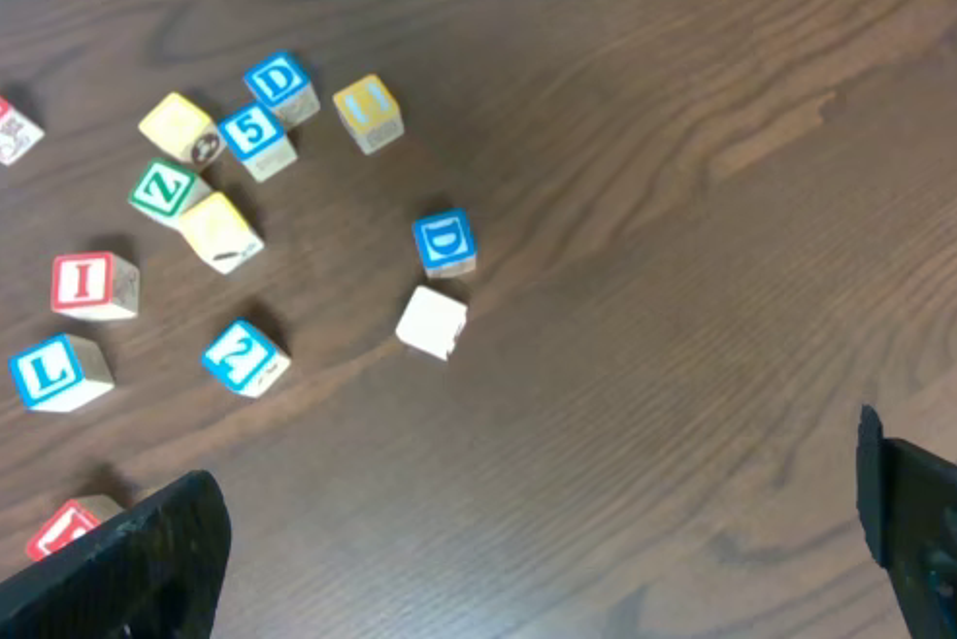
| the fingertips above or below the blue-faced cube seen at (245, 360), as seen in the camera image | below |
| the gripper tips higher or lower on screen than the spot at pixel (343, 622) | higher |
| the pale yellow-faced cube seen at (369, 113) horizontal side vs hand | left |
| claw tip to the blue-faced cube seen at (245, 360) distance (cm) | 29.3 |
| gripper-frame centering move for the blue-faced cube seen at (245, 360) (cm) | 15.7 left / 10.8 down |
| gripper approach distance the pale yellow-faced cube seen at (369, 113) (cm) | 32.7 |
